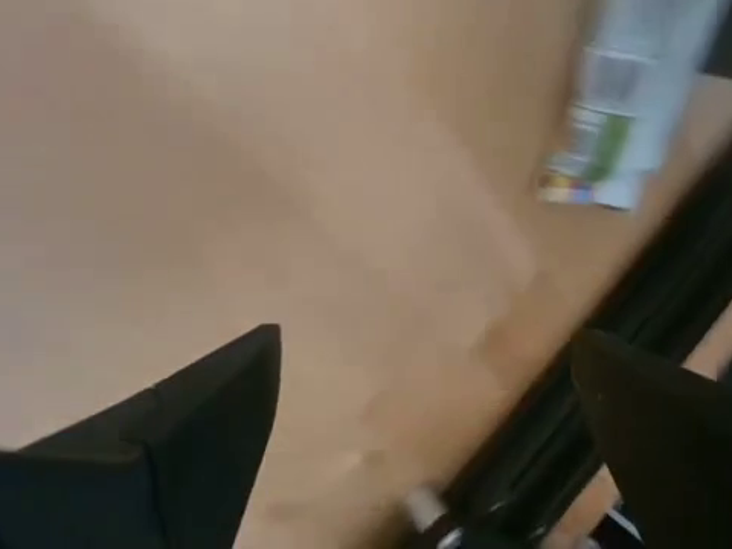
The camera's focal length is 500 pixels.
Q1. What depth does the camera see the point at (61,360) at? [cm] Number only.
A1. 12.8

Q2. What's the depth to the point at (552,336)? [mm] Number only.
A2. 225

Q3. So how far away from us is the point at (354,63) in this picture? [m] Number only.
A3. 0.135

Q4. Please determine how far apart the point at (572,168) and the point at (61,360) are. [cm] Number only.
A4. 17.1

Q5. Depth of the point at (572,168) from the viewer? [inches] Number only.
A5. 7.0

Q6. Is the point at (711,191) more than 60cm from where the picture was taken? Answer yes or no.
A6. no

